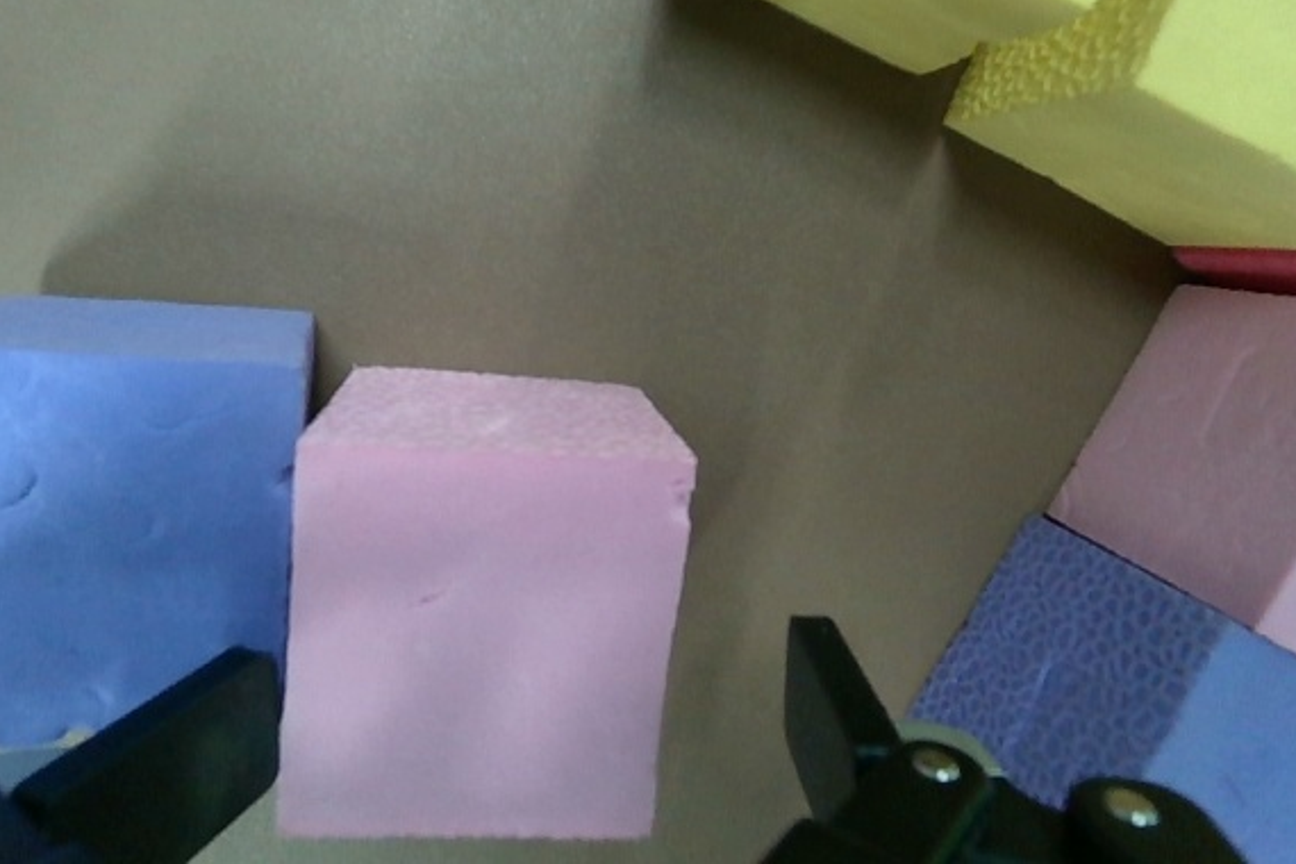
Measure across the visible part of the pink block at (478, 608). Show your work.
True size ≈ 5.7 cm
Edge pixels: (292, 599), (676, 619)
Size in the image = √((676 − 292)² + (619 − 599)²) = 385 px
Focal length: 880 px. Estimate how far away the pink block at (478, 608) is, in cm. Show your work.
Depth = focal length × true size ÷ size in the image = 880 × 5.7 ÷ 385 = 13.0 cm
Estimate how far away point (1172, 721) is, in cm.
15.0
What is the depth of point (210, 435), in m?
0.13
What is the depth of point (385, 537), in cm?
12.9
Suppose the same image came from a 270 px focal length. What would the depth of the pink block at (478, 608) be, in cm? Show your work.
Depth = focal length × true size ÷ size in the image = 270 × 5.7 ÷ 385 = 4.0 cm
